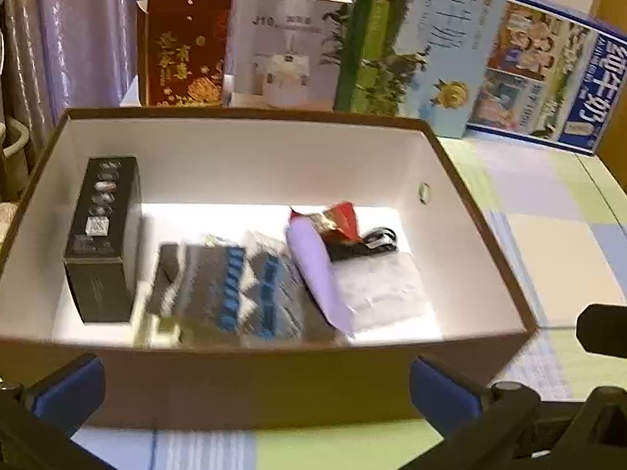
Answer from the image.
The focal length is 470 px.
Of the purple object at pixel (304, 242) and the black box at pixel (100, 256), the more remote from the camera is the purple object.
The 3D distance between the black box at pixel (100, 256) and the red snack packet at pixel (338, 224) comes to 21.9cm.
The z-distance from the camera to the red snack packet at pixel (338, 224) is 43.0cm.
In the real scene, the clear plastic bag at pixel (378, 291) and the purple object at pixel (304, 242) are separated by 7.6cm, point to point.
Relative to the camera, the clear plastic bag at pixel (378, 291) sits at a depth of 38.9cm.
